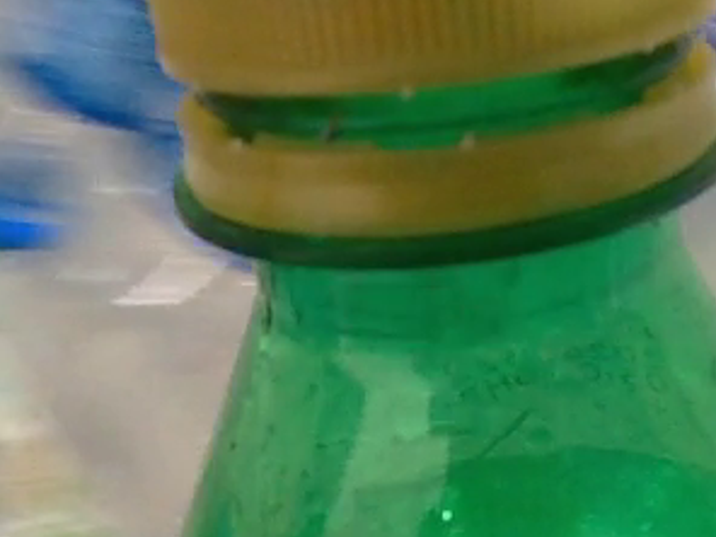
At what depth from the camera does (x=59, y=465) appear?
26.3 cm

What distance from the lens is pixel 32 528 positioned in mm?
271

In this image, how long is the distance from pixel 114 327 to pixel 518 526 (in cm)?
25.9

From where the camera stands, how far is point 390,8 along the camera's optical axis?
0.05 metres

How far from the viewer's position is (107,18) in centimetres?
23.4

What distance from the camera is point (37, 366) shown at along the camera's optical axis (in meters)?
0.28

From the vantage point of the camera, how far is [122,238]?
31.4cm

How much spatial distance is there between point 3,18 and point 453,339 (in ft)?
0.71

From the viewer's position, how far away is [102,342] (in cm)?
29.2

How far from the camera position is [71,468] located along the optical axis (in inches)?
10.27

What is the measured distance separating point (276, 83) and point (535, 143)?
15 millimetres

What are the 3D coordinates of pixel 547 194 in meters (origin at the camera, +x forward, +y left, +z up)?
(0.056, -0.011, 0.004)

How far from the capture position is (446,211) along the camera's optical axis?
5.6 cm

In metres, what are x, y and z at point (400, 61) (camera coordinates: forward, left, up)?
(0.054, -0.002, 0.011)

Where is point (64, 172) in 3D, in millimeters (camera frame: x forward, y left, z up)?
(286, 81, 26)
